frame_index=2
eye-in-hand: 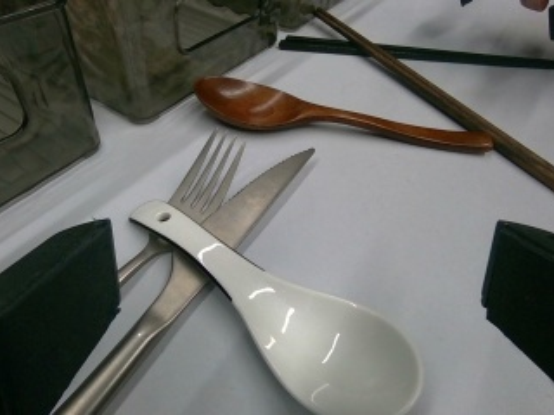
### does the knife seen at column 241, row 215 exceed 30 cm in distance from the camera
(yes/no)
no

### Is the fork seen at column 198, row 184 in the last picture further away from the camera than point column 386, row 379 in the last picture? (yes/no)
yes

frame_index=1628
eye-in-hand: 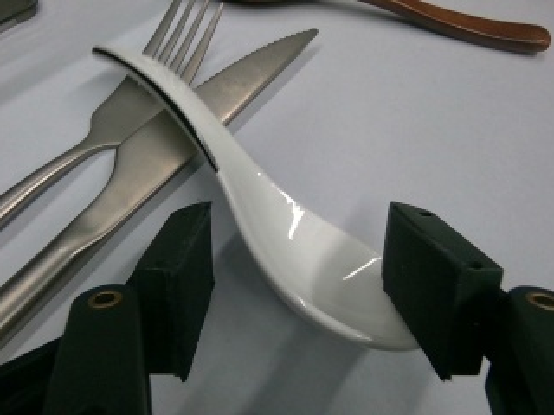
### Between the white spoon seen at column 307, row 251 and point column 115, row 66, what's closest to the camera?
white spoon seen at column 307, row 251

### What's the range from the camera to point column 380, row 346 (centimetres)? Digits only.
8.2

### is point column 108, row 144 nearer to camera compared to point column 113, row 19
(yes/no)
yes

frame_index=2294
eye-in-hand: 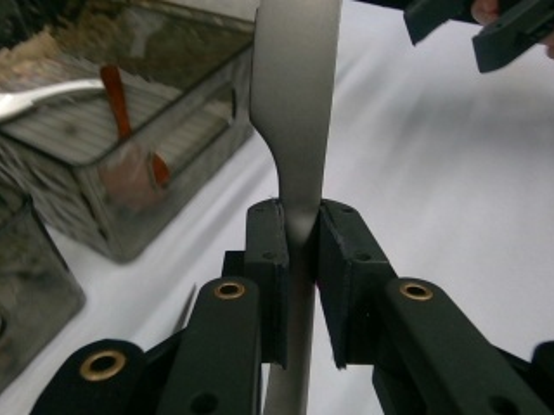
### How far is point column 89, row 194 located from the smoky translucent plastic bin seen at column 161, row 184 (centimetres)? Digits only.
4.5

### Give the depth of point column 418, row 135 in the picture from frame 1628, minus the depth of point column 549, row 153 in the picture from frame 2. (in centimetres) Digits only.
-9.5

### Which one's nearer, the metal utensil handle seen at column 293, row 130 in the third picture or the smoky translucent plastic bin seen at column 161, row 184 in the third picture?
metal utensil handle

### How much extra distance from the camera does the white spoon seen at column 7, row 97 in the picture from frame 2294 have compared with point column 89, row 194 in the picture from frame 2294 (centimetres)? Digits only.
12.6

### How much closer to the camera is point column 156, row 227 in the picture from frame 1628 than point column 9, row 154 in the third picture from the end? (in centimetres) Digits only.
4.5

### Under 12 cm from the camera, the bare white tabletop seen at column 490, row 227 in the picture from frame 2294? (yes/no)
no

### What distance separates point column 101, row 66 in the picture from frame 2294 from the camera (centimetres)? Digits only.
34.5

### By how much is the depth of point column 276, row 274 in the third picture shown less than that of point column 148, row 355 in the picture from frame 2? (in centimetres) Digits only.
6.0

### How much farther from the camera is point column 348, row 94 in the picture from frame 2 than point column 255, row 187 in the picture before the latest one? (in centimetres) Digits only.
16.2

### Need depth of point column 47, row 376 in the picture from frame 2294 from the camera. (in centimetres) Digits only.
17.2

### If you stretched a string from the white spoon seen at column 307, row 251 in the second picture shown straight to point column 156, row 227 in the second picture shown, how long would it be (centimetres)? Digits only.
4.9

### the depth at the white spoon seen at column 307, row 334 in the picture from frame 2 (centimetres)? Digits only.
13.6

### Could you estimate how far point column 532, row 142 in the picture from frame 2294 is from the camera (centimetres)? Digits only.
30.5

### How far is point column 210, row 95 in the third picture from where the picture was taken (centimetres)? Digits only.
21.8

